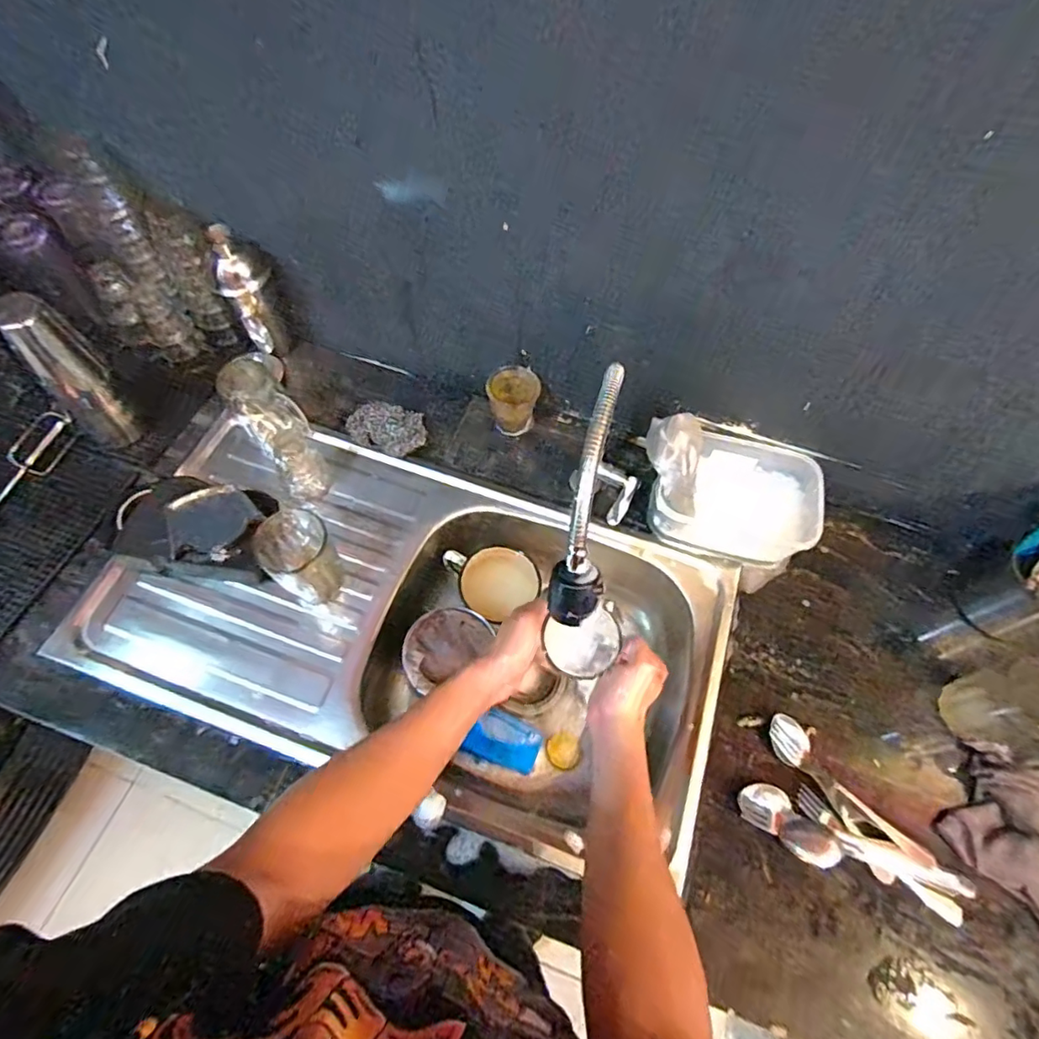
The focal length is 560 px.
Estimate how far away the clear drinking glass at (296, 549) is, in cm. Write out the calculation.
Edges: (281, 506), (329, 602)
Actual size ≈ 12.8 cm
Size in pixels = √((329 − 281)² + (602 − 506)²) = 107 px
Distance from the camera = focal length × actual size / size in pixels = 560 × 12.8 / 107 = 67.0 cm
